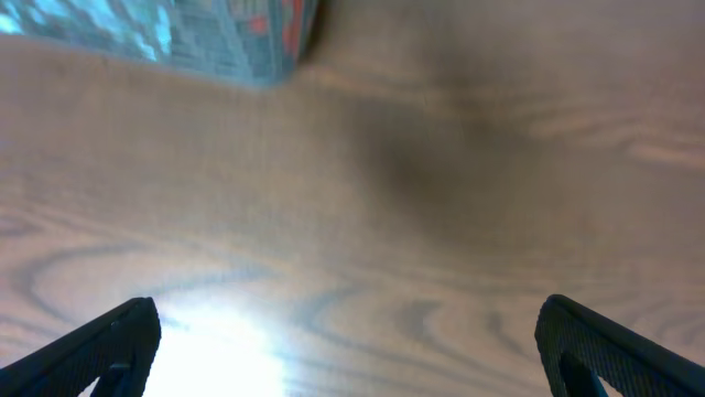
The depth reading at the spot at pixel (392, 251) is 13 inches.
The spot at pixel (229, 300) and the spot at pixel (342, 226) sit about 5 inches from each other.
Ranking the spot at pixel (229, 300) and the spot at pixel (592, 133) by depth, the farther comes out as the spot at pixel (592, 133).
